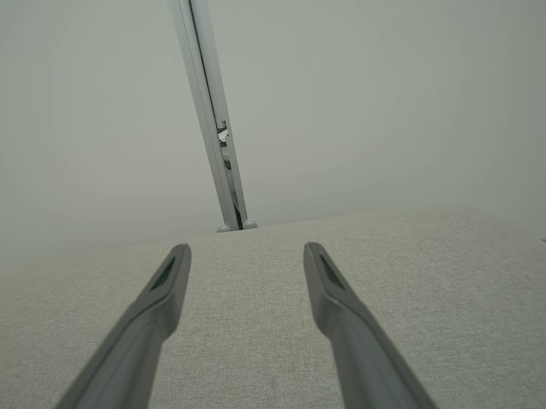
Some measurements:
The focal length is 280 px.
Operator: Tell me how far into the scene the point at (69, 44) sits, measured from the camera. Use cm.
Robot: 51.4
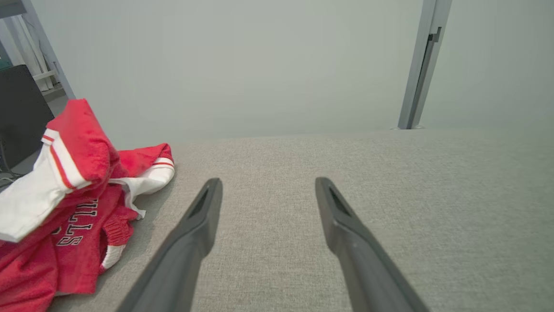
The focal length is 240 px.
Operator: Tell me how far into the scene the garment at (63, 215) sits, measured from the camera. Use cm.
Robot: 19.8
